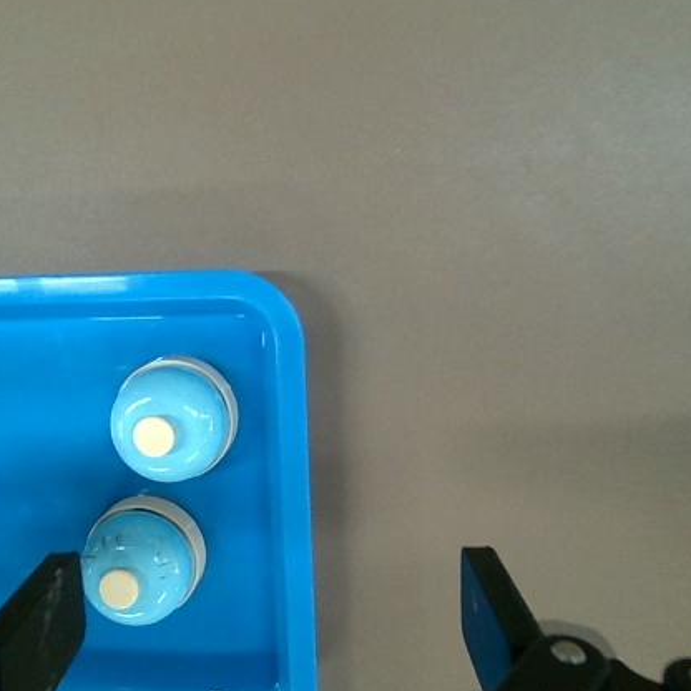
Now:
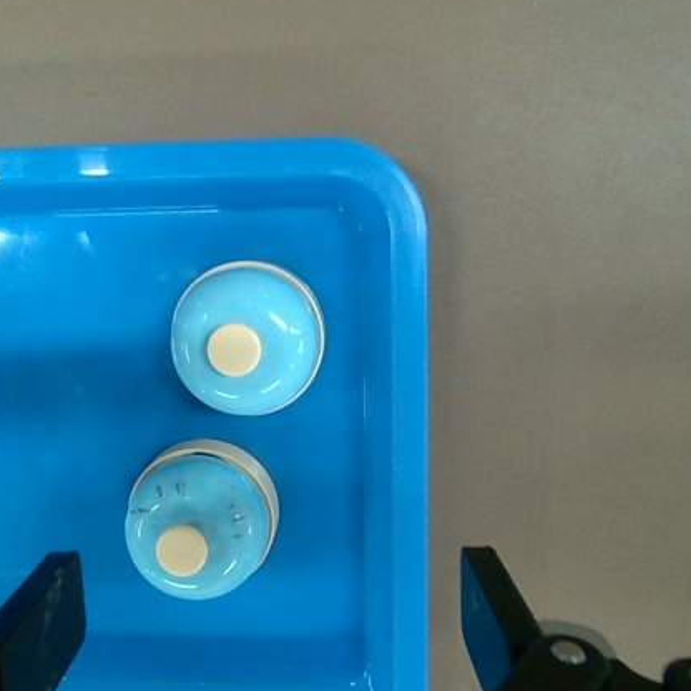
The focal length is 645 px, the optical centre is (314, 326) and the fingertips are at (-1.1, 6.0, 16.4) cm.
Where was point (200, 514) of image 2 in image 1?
[132, 561]
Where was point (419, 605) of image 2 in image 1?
[306, 632]
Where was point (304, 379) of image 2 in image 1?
[219, 449]
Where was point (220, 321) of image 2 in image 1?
[143, 413]
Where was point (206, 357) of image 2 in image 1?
[133, 442]
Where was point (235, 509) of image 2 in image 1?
[161, 556]
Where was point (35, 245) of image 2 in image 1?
[10, 346]
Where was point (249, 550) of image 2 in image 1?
[177, 586]
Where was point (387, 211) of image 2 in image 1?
[272, 325]
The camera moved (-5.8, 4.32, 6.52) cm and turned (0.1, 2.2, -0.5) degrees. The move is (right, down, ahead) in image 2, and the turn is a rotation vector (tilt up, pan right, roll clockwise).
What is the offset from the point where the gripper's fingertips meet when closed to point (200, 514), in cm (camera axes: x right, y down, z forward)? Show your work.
Same point in image 1: (132, 561)
Lens distortion: small
Corrected for the turn = (132, 561) rotated by (-0.1, -2.2, 0.5) degrees = (103, 563)
Disparity in x = 103 - 200 = -97 px
Pixels from centre = 103 - 314 = -211 px
Depth = (focal length * move right - pixels from centre * move ahead) / disparity = (645 * (-5.8) - (-211) * 6.52) / (-97) = (-3741 - (-1375.72)) / (-97) = -2365.28 / (-97) = 24.4 cm
Right of the camera = (x - centre x) * depth / focal length = (200 - 314) * 24.4 / 645 = -4.3 cm
Down from the camera = (y - centre y) * depth / focal length = (514 - 326) * 24.4 / 645 = 7.1 cm
From the fingertips = (right, down, depth) - fingertips = (-4.3, 7.1, 24.4) - (-1.1, 6.0, 16.4) = (-3.2, 1.1, 8.0) cm
Is that point where the fingertips would close? no
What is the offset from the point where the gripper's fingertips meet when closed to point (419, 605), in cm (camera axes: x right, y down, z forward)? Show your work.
Same point in image 1: (306, 632)
Lens distortion: small
Corrected for the turn = (306, 632) rotated by (-0.1, -2.2, 0.5) degrees = (279, 634)
Disparity in x = 279 - 419 = -140 px
Pixels from centre = 279 - 314 = -35 px
Depth = (focal length * move right - pixels from centre * move ahead) / disparity = (645 * (-5.8) - (-35) * 6.52) / (-140) = (-3741 - (-228.2)) / (-140) = -3512.8 / (-140) = 25.1 cm
Right of the camera = (x - centre x) * depth / focal length = (419 - 314) * 25.1 / 645 = 4.1 cm
Down from the camera = (y - centre y) * depth / focal length = (605 - 326) * 25.1 / 645 = 10.9 cm
From the fingertips = (right, down, depth) - fingertips = (4.1, 10.9, 25.1) - (-1.1, 6.0, 16.4) = (5.2, 4.9, 8.7) cm
Is that point where the fingertips would close? no
